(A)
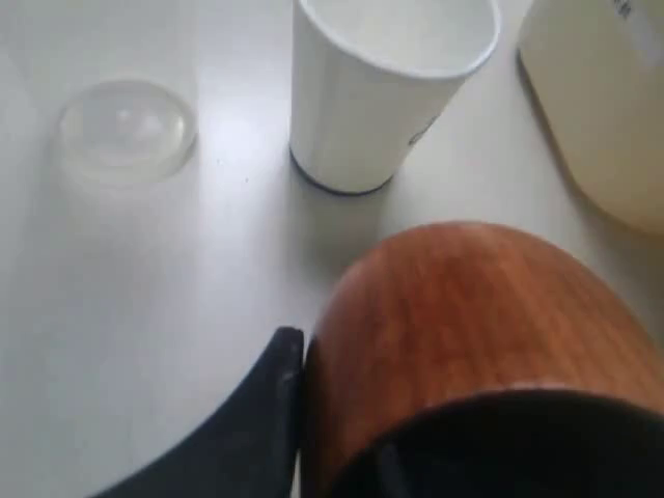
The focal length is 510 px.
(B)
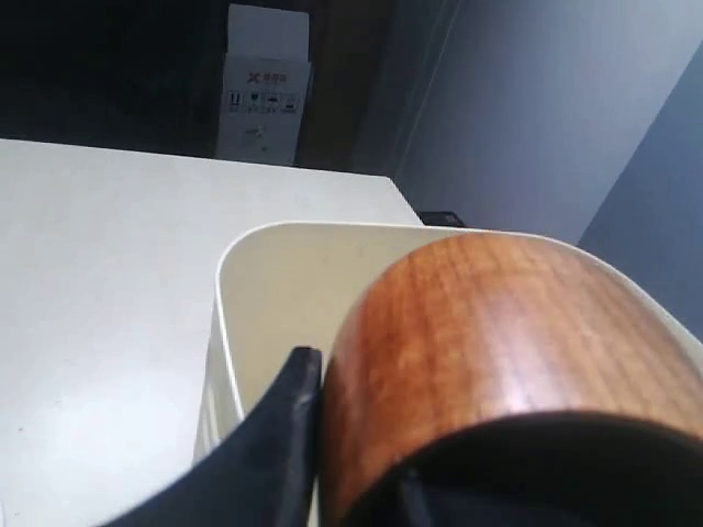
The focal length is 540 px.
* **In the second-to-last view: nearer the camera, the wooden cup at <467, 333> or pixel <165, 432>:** the wooden cup at <467, 333>
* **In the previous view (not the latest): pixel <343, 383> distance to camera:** 8.4 centimetres
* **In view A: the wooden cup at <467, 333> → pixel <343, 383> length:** 2.2 centimetres
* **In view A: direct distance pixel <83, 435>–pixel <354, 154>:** 13.4 centimetres
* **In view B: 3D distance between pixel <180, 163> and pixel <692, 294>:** 61.2 centimetres
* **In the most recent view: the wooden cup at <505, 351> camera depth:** 7.5 centimetres
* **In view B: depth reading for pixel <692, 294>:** 65.5 centimetres
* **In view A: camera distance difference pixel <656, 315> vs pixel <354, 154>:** 3.3 centimetres
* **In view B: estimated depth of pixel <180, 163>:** 56.8 centimetres
